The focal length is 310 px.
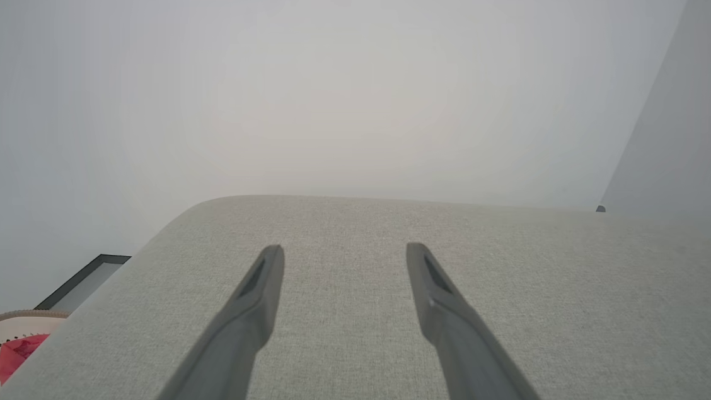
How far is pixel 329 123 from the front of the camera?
710mm

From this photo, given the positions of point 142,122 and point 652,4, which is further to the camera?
point 142,122

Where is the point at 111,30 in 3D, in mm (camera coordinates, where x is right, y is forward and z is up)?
(-531, 639, 370)

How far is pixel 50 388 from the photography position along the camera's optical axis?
228 millimetres

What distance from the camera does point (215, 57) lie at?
0.66m

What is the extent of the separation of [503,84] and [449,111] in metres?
0.12

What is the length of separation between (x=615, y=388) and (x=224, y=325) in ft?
1.00

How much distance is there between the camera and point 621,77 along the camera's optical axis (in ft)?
2.06

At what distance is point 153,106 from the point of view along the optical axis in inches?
28.25

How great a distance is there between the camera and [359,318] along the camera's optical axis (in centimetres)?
28.4

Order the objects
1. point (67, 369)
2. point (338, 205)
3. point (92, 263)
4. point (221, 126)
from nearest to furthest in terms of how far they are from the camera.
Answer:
point (67, 369) → point (338, 205) → point (221, 126) → point (92, 263)

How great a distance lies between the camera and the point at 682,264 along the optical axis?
36.4 centimetres

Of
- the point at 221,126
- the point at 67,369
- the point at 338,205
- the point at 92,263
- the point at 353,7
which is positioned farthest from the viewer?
the point at 92,263

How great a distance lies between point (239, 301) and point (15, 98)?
1096 millimetres

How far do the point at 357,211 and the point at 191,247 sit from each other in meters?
0.24

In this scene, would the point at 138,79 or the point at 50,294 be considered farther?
the point at 50,294

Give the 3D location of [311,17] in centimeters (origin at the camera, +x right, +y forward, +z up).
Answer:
(-8.7, 60.8, 36.5)

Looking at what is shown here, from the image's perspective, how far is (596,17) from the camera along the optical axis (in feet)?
1.91

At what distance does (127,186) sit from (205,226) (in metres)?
0.56

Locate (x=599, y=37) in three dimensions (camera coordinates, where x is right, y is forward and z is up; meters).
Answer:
(0.486, 0.597, 0.323)

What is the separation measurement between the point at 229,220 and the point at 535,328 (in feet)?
1.34

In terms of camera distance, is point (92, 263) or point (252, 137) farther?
point (92, 263)

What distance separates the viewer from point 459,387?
0.06 meters
